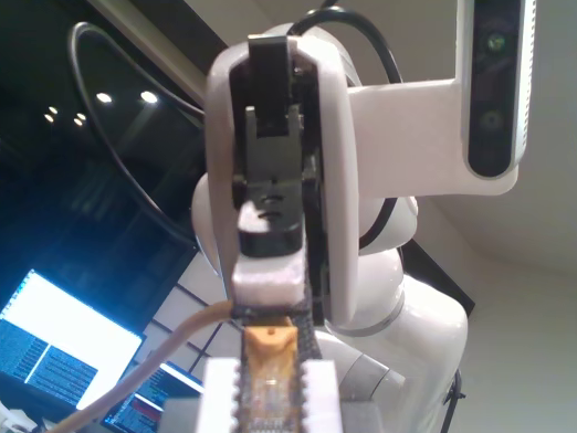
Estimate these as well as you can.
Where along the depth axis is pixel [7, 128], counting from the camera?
112.8 in
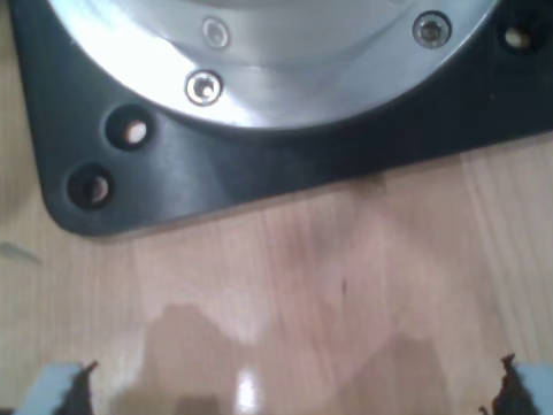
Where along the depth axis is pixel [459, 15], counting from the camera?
6.1 in
